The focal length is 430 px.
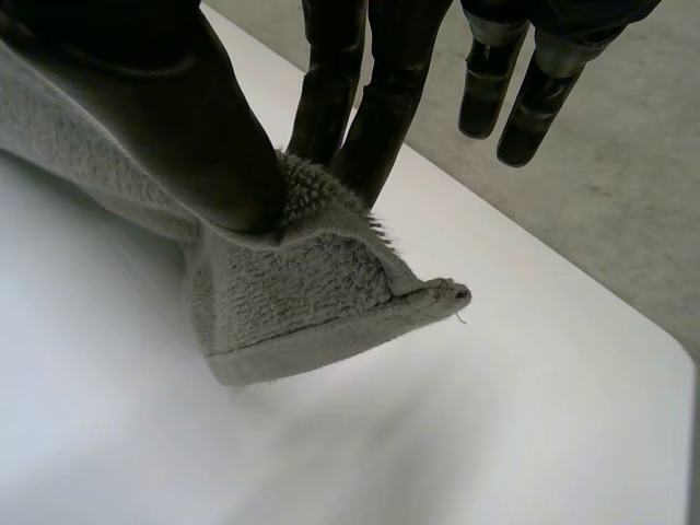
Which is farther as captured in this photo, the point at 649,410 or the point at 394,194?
the point at 394,194

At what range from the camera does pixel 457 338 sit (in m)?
0.44

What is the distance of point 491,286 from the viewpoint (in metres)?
0.54

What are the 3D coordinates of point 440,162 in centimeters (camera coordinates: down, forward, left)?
(-16.7, 74.4, -16.2)

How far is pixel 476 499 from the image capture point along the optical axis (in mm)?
316

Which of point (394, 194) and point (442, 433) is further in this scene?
point (394, 194)

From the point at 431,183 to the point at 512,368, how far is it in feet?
1.15

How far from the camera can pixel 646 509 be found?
1.192 ft

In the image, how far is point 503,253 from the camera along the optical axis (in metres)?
0.61

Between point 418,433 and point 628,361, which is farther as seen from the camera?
point 628,361

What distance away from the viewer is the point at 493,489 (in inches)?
12.86

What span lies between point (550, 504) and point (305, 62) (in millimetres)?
819

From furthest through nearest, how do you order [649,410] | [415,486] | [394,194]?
[394,194] > [649,410] > [415,486]

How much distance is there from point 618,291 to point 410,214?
33.1 centimetres

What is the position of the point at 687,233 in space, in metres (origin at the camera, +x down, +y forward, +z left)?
(-0.033, 0.556, -0.445)

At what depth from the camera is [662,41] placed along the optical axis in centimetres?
51.4

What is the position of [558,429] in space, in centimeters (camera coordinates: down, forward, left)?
(15.7, 39.5, -19.6)

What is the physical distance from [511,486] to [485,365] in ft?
0.38

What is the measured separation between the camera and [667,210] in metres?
0.56

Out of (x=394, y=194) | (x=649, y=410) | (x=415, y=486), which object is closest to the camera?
(x=415, y=486)

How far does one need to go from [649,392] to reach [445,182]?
0.40 meters

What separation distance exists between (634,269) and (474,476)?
0.45 m

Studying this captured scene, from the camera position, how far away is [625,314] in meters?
0.60
